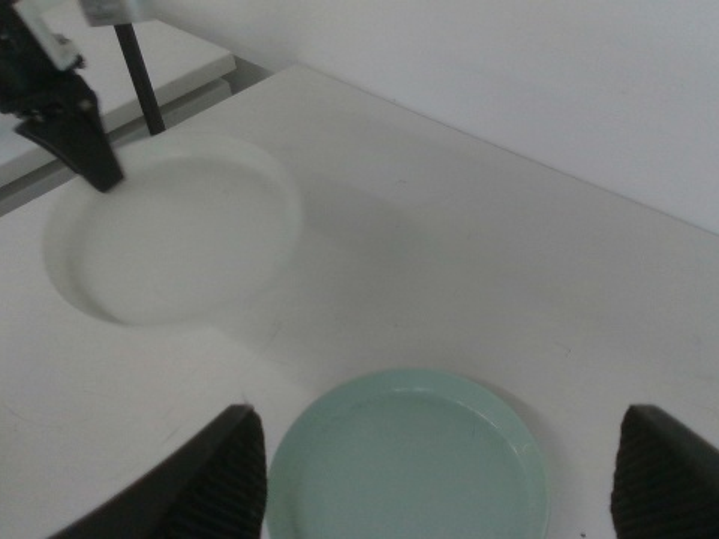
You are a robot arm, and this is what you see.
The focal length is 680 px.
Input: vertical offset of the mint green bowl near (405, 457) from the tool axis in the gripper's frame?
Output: Around 22.2 cm down, I think.
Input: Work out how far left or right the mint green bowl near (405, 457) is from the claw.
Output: It comes to 1.0 cm left.
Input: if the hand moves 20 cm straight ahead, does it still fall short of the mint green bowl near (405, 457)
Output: Yes
